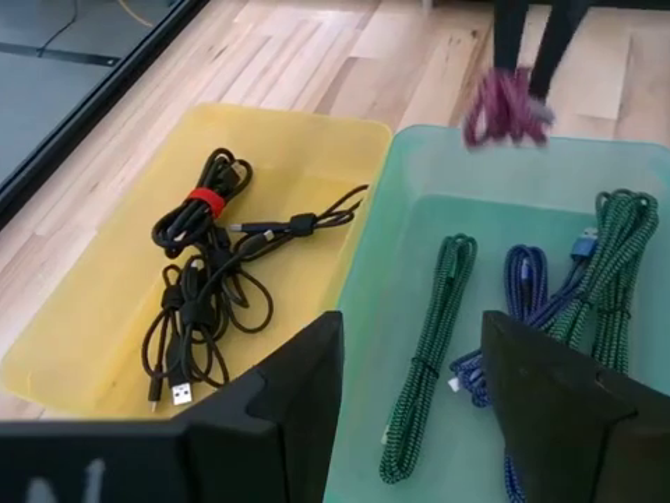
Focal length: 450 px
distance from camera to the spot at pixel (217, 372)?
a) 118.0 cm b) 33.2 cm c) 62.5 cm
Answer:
b)
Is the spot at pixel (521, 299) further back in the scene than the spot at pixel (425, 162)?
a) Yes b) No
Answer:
b)
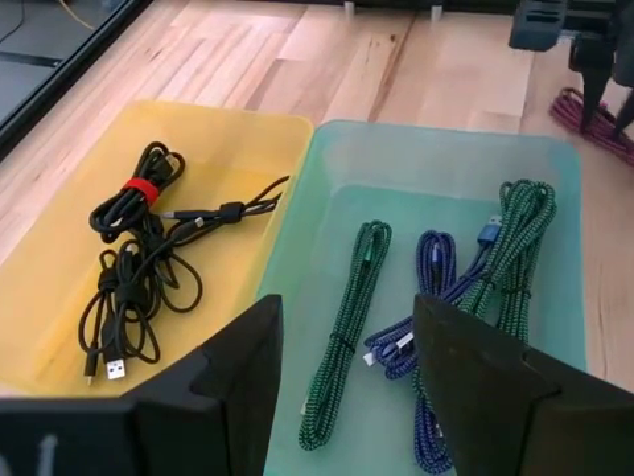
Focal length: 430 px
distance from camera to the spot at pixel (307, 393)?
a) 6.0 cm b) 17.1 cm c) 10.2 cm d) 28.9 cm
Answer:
d)
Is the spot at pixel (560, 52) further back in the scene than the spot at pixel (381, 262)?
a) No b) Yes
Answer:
b)
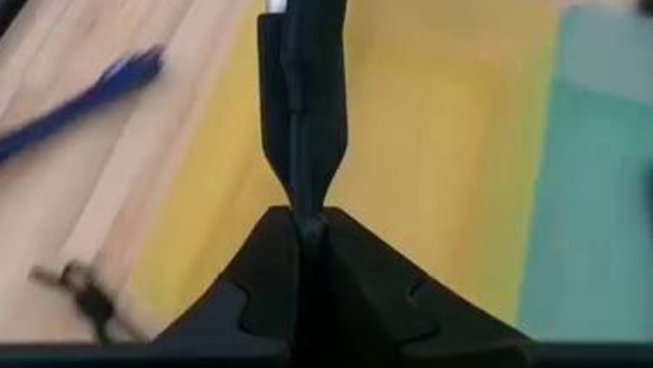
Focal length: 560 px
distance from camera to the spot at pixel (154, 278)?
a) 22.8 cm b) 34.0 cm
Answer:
b)
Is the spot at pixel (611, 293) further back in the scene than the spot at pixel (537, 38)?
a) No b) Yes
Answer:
a)
